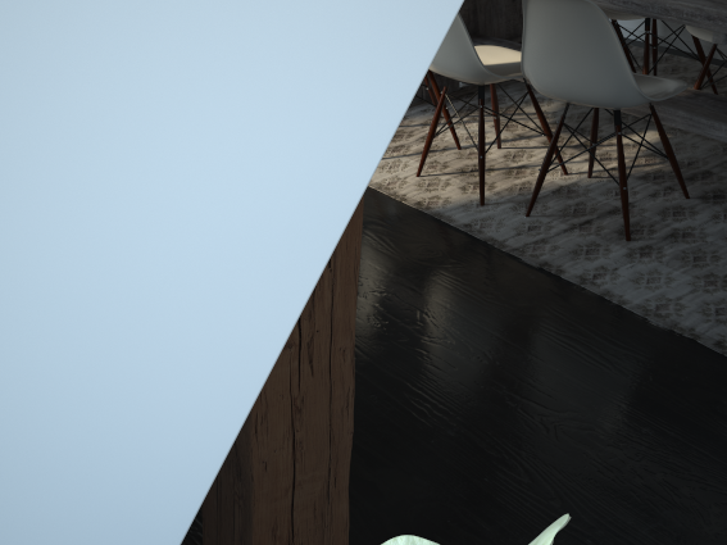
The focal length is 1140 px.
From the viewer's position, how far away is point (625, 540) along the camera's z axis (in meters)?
2.35

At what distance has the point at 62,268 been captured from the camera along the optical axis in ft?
1.95

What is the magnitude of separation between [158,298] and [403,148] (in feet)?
12.9

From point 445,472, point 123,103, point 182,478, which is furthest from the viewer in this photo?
point 445,472

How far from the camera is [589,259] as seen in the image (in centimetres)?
349

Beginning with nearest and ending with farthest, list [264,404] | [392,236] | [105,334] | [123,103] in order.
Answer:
[123,103] → [105,334] → [264,404] → [392,236]

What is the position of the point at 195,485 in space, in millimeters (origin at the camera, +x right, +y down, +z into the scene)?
(-101, 128, 689)

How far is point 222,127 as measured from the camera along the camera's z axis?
24.4 inches

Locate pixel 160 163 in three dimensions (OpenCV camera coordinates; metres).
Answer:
(-0.11, -0.06, 0.61)

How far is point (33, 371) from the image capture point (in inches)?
23.8

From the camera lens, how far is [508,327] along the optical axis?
318 cm

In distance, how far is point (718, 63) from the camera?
16.8ft

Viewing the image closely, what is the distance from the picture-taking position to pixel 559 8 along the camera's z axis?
131 inches

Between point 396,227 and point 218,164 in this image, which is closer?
point 218,164

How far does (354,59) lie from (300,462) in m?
0.89

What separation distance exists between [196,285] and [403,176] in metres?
3.64

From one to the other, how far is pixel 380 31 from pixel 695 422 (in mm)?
2236

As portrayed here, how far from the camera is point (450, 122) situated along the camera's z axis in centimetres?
441

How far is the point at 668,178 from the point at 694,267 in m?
0.70

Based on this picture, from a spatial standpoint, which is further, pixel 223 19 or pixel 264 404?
pixel 264 404

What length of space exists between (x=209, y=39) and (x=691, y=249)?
122 inches

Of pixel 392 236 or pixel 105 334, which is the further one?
pixel 392 236

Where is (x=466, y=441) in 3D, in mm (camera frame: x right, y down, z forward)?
(246, 405, 2721)
